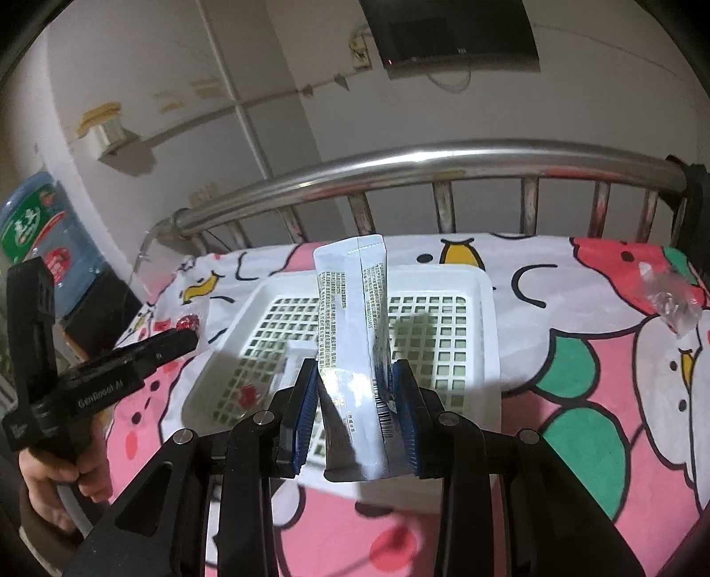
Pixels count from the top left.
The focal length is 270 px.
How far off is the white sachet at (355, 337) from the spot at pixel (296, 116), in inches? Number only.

56.5

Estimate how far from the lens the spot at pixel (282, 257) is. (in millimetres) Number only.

484

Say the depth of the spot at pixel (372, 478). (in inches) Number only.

3.6

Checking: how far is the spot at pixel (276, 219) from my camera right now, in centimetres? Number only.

109.7

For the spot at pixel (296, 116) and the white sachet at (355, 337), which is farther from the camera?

spot at pixel (296, 116)

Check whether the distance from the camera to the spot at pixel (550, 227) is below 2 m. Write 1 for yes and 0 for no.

1

